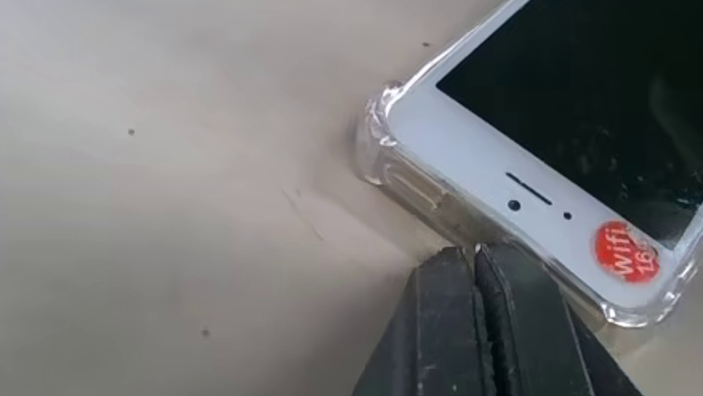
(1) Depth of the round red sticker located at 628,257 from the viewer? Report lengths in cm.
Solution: 10.3 cm, roughly.
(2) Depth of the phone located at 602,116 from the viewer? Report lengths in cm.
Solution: 11.6 cm, roughly.
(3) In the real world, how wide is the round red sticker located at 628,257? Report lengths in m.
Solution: I'd put it at 0.011 m.
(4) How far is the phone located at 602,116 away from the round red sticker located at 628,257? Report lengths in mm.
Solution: Best guess: 29 mm.
